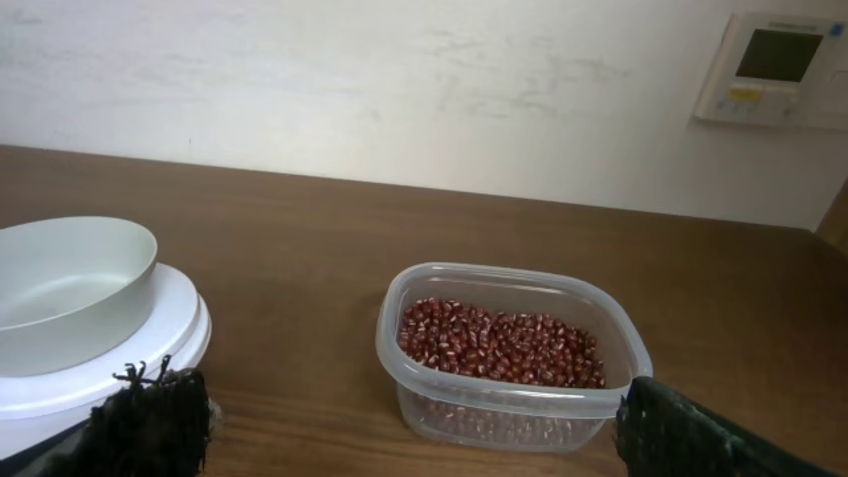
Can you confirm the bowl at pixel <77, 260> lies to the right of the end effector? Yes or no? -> No
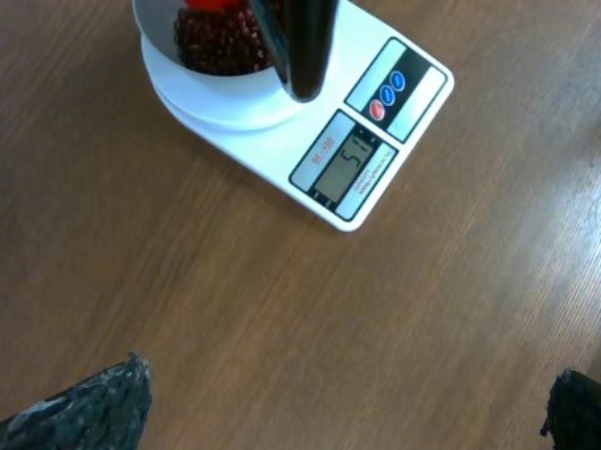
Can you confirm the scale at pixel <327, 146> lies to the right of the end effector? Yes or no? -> No
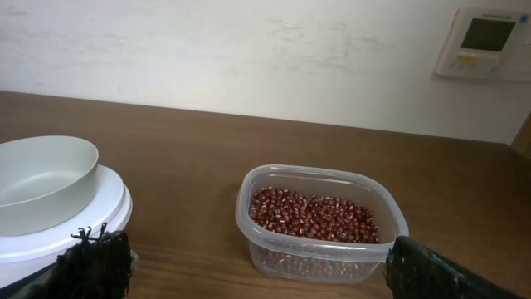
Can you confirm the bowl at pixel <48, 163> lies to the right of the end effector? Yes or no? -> No
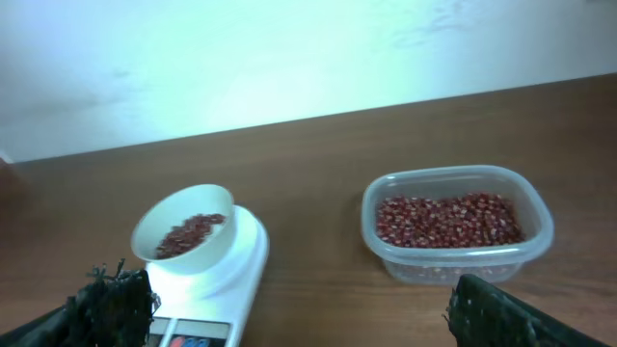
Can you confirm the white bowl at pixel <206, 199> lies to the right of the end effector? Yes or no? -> No
